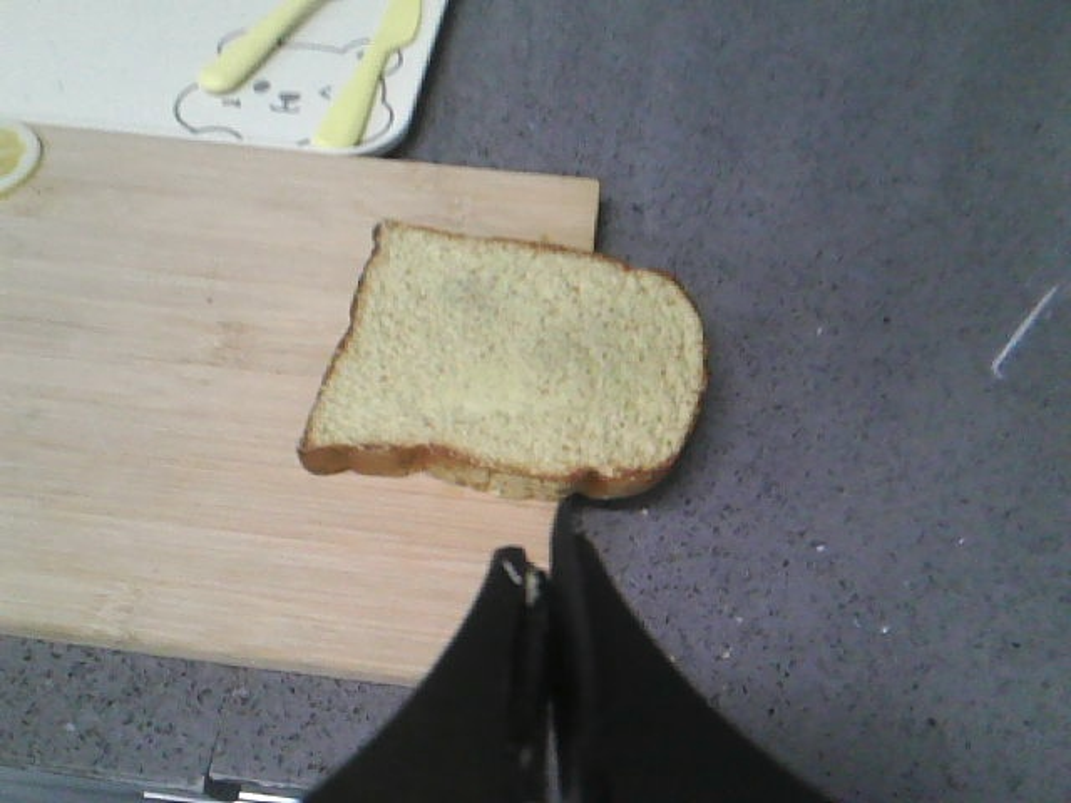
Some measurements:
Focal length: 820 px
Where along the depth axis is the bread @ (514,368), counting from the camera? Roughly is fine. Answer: ~32 cm
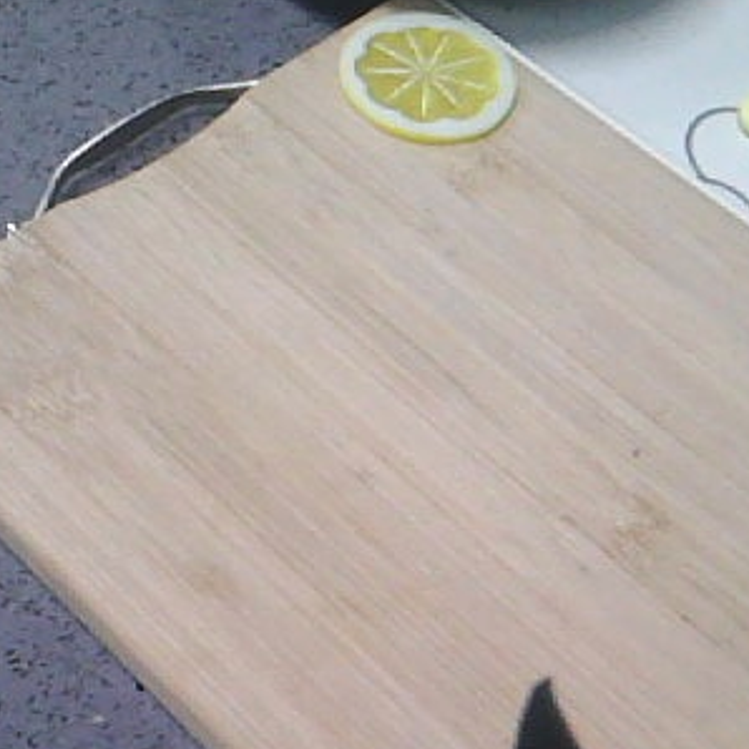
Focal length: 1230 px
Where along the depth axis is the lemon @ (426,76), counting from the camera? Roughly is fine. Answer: ~41 cm
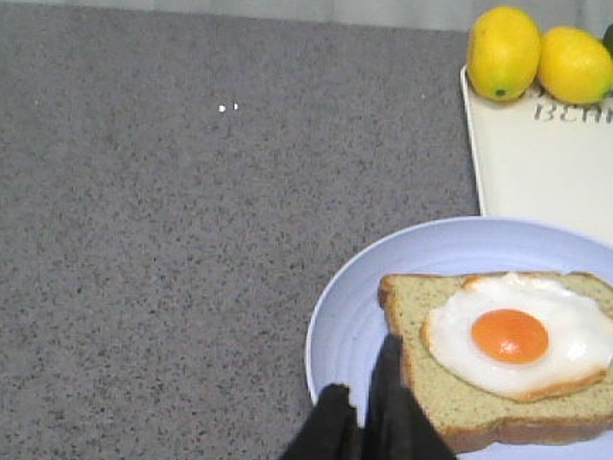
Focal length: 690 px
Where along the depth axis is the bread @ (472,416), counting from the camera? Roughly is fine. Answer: ~34 cm
